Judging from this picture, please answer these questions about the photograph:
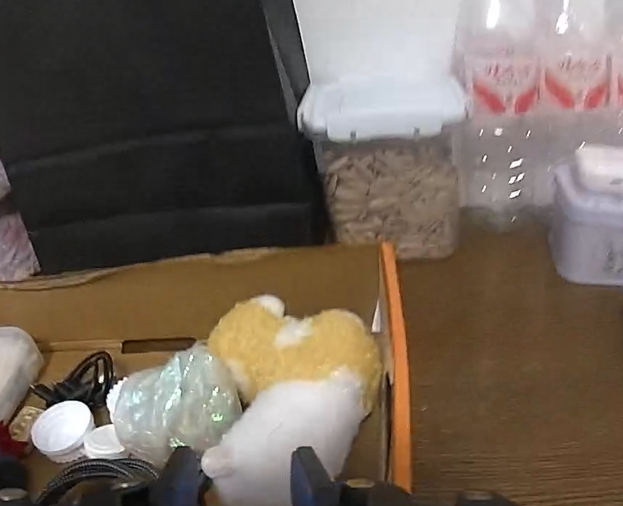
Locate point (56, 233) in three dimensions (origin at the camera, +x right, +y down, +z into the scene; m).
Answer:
(-0.222, -0.022, 0.435)

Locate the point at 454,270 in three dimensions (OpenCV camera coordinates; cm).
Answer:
(11.0, 1.1, 40.3)

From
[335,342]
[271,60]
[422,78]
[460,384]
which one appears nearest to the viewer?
[335,342]

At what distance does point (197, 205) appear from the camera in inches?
16.04

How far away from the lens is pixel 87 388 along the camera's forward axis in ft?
1.029

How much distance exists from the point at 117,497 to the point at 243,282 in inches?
9.98

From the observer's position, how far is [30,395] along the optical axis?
334 mm

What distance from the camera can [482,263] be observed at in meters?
0.407

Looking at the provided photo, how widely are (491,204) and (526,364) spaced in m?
0.178

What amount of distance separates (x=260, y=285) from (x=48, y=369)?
6.78 inches

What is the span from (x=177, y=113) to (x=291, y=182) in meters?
0.095

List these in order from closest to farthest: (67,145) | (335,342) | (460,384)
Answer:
(335,342)
(460,384)
(67,145)

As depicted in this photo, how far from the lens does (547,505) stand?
22.6 centimetres

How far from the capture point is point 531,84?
0.379 metres

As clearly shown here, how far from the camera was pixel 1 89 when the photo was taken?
369mm

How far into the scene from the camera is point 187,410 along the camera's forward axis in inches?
9.69

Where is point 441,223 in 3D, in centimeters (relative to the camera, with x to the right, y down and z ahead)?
(9.8, -2.4, 40.0)

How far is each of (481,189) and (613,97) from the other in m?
0.142

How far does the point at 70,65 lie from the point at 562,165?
15.09 inches

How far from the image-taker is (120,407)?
260mm

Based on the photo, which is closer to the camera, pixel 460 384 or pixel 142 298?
pixel 460 384

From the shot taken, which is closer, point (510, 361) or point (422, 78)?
point (510, 361)

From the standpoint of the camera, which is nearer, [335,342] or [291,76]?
[335,342]
